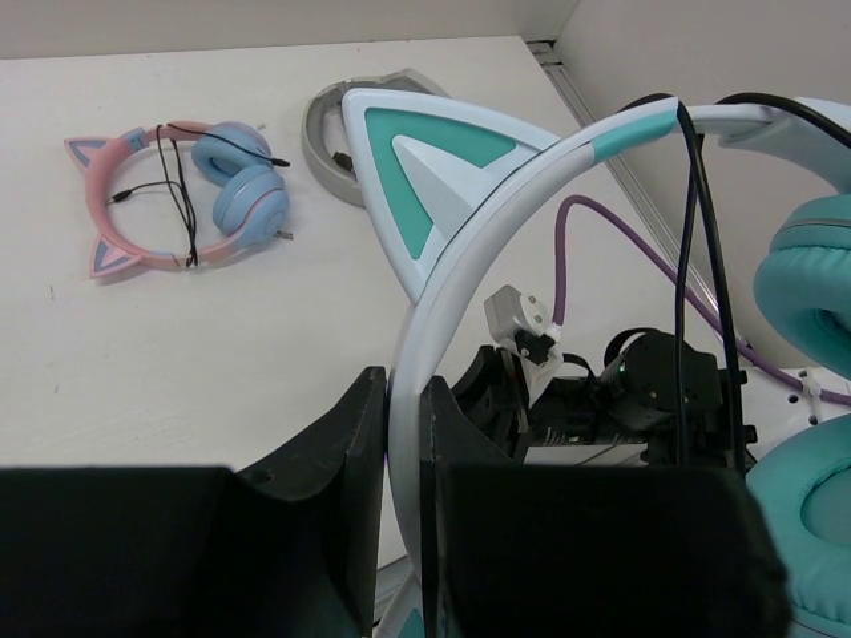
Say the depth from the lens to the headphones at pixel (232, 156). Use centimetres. 56.5 centimeters
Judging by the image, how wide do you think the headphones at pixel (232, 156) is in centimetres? 19.9 centimeters
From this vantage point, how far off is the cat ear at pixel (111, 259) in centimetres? 52.4 centimeters
